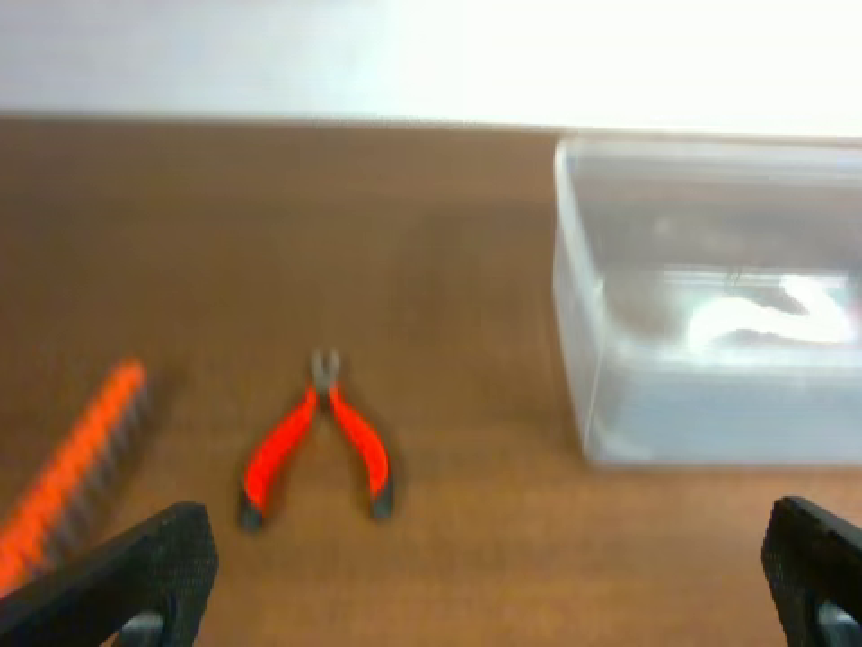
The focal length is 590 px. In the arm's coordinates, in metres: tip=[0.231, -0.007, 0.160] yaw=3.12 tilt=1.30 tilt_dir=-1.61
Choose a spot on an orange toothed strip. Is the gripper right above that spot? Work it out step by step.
Orange toothed strip: pixel (11, 558)
Spot straight below the gripper: below the image
Offset right in the image ≈ -0.181 m
Offset up in the image ≈ 0.059 m
Image right, in the arm's axes = (cos(yaw), sin(yaw)) = (cos(3.12), sin(3.12)) = (-1.000, 0.022)
Image up, in the arm's axes = (-sin(yaw), cos(yaw)) = (-0.022, -1.000)
Move = offset right × image right + offset up × image up = -0.181 × (-1.000, 0.022) + 0.059 × (-0.022, -1.000) = (0.180, -0.063) m
Goal = tip + move = (0.231, -0.007) + (0.180, -0.063) = (0.411, -0.070) m
Length of the move = √(0.180² + (-0.063)²) = 0.191 m
Lined up (within 0.02 m)? 0.191 ≥ 0.02, so no
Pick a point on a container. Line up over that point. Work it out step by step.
Container: pixel (809, 290)
Spot straight below the gripper: below the image
Offset right in the image ≈ 0.240 m
Offset up in the image ≈ 0.287 m
Image right, in the arm's axes = (cos(yaw), sin(yaw)) = (cos(3.12), sin(3.12)) = (-1.000, 0.022)
Image up, in the arm's axes = (-sin(yaw), cos(yaw)) = (-0.022, -1.000)
Move = offset right × image right + offset up × image up = 0.240 × (-1.000, 0.022) + 0.287 × (-0.022, -1.000) = (-0.246, -0.282) m
Goal = tip + move = (0.231, -0.007) + (-0.246, -0.282) = (-0.015, -0.289) m
Length of the move = √((-0.246)² + (-0.282)²) = 0.374 m
Lined up before moving (within 0.02 m)? 0.374 ≥ 0.02, so no
